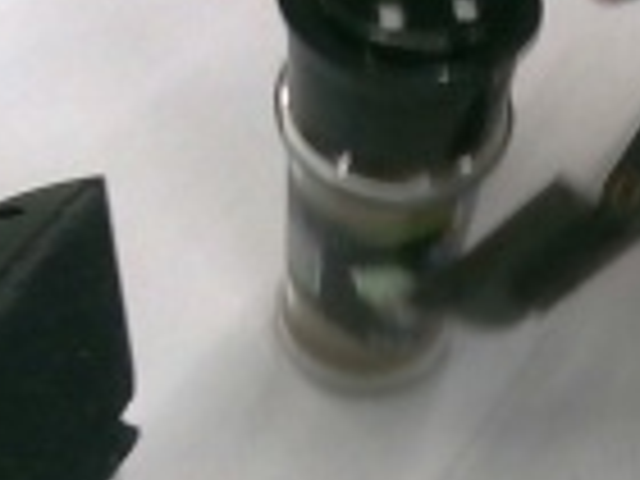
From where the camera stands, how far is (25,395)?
85mm

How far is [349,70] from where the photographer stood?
0.496ft

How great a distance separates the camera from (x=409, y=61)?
0.496 feet

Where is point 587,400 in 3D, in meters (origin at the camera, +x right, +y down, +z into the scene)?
(0.065, 0.039, 0.231)

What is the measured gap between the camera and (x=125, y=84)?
11.14 inches

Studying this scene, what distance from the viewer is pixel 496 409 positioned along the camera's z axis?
229 mm

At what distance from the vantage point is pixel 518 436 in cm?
22.5

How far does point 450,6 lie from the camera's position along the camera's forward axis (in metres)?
0.154

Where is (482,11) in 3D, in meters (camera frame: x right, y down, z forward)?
(0.025, -0.035, 0.155)

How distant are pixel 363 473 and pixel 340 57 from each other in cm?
10.4

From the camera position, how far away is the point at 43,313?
88mm

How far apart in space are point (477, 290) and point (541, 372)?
0.064 meters

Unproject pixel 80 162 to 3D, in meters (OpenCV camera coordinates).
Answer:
(-0.060, -0.019, 0.267)

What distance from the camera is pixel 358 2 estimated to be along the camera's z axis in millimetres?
152

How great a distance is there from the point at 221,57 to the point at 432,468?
13.4 centimetres
